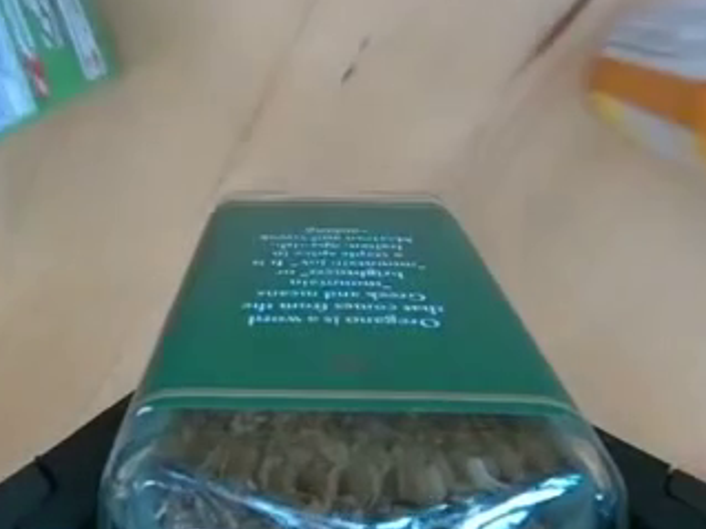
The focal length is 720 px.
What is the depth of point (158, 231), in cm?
20.7
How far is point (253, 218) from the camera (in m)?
0.127
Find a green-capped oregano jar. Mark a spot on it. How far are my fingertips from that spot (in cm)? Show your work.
Where the fingertips would meet: pixel (325, 407), depth: about 11.0 cm
Green-capped oregano jar: pixel (364, 481), depth: about 6.2 cm
Ahead = object depth - fingertip depth = 6.2 - 11.0 = -4.8 cm
Right of the fingertips: about -0.1 cm
Down from the fingertips: about -0.2 cm
Total distance = sqrt(ahead^2 + right^2 + down^2) = sqrt((-4.8)^2 + (-0.1)^2 + (-0.2)^2) = 4.8 cm
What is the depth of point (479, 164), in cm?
19.0
